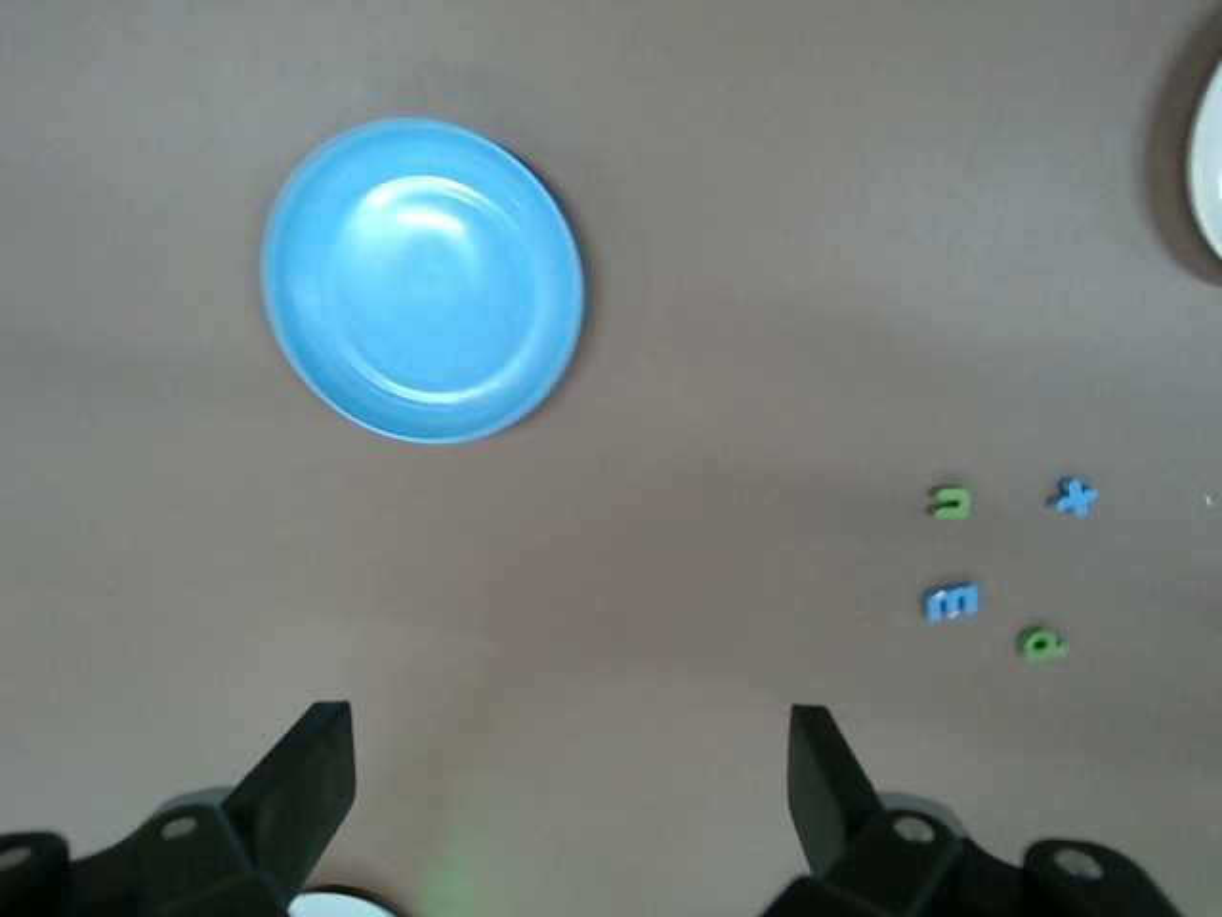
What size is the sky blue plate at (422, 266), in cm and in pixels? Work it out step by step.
Real size ≈ 19.8 cm
Opposite edges: (422, 121), (422, 440)
Size in pixels = 440 - 121 = 319 px
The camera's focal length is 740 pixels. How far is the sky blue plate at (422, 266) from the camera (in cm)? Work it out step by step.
Distance = focal length × real size / size in pixels = 740 × 19.8 / 319 = 45.9 cm
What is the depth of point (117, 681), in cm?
58.5
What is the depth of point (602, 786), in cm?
61.7
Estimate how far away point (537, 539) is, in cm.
54.7
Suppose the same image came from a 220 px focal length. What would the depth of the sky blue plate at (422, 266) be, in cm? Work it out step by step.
Distance = focal length × real size / size in pixels = 220 × 19.8 / 319 = 13.7 cm
